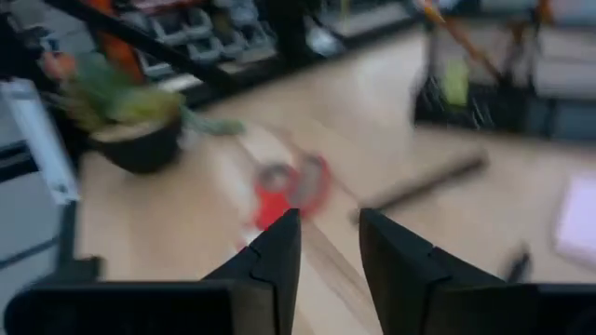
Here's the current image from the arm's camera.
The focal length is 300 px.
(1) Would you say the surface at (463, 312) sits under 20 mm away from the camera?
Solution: no
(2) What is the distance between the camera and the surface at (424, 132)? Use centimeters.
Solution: The camera is 31.2 cm from the surface at (424, 132).
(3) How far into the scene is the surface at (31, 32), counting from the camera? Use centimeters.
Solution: 32.9 cm or so.
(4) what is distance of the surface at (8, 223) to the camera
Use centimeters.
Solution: Roughly 30.5 cm.
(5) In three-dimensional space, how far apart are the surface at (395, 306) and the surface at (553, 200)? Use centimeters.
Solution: Just about 21.9 cm.
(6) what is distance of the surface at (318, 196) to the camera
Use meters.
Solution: Roughly 0.255 m from the viewpoint.
